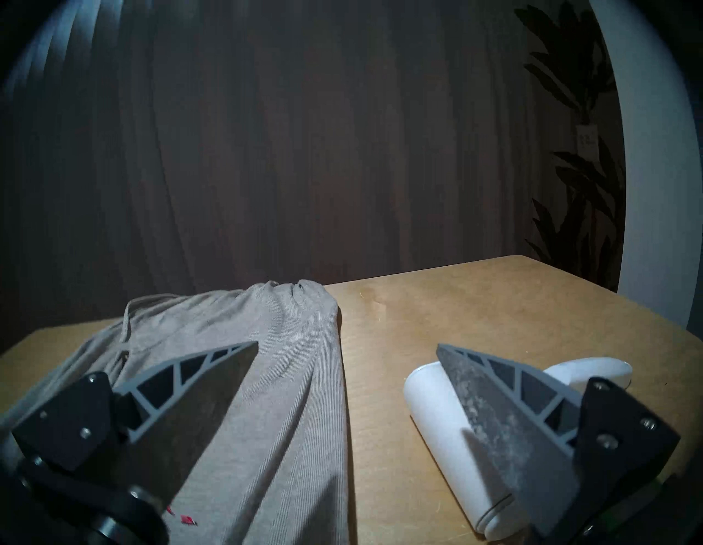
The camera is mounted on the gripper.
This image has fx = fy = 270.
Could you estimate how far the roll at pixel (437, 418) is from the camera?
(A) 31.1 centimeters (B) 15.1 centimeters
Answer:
B
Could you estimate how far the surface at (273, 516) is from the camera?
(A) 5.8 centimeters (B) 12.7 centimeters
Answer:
B
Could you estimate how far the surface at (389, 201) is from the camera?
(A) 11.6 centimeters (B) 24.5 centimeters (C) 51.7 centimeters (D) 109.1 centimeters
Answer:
D
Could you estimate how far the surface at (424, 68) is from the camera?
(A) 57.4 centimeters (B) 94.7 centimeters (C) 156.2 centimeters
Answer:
B
